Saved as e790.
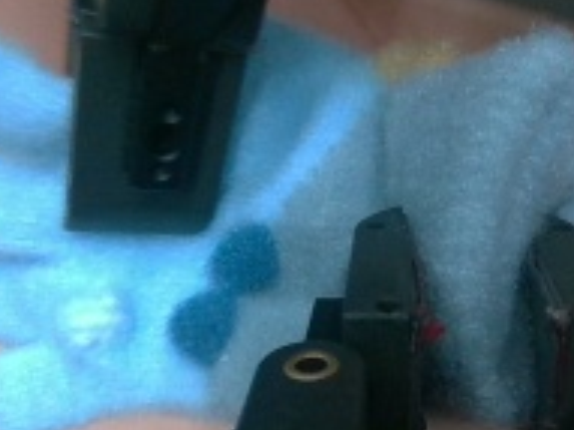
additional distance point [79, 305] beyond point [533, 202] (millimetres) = 33
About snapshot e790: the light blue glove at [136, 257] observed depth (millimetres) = 109
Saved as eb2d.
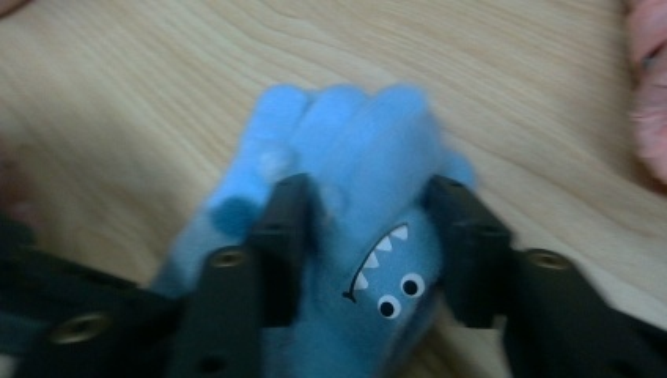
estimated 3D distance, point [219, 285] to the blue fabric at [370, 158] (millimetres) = 48
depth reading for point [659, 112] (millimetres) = 84
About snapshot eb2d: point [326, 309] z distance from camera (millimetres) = 77
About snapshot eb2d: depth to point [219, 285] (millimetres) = 58
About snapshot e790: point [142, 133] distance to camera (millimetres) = 104
